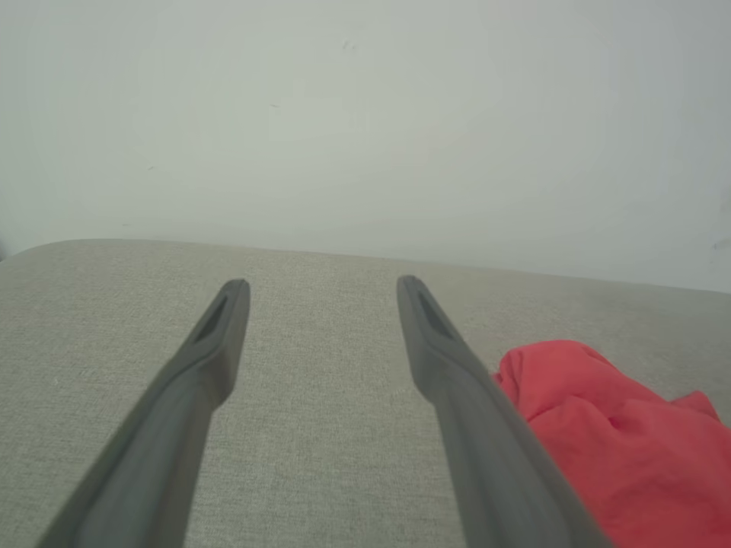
<question>Estimate the true distance between the point at (517, 30) and the point at (103, 294). Reply in plain English.</question>
<answer>Around 63.6 centimetres.</answer>
<question>Camera distance of the point at (525, 355)? Reply in plain English.</question>
<answer>Around 28.2 centimetres.</answer>
<question>Is the separation between the point at (517, 30) and the camera under 100 centimetres?</question>
<answer>Yes</answer>
<question>What's the range from the camera to the point at (402, 227)? Reply in plain English.</question>
<answer>Roughly 67.0 centimetres.</answer>
<question>What's the camera's distance to the point at (587, 160)? Reply in plain English.</question>
<answer>It's 63.3 centimetres away.</answer>
<question>How far is the point at (492, 441) from the point at (525, 355)? Reply in plain English.</question>
<answer>The distance is about 24.1 centimetres.</answer>
<question>Is the point at (332, 371) at less than 20 centimetres from the camera?</question>
<answer>No</answer>
